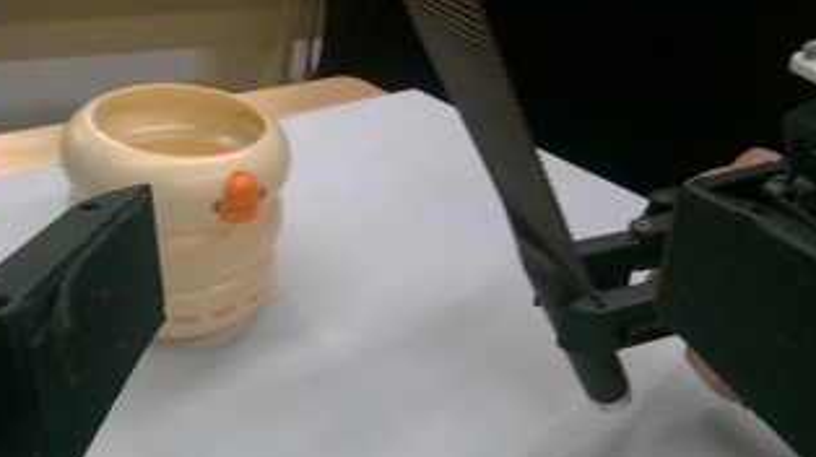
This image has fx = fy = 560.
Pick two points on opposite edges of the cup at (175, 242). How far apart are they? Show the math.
True size ≈ 12.8 cm
Edges: (175, 84), (175, 338)
Size in pixels = 338 - 84 = 254 px
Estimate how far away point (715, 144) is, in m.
1.047
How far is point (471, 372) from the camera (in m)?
0.292
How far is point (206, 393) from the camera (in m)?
0.254
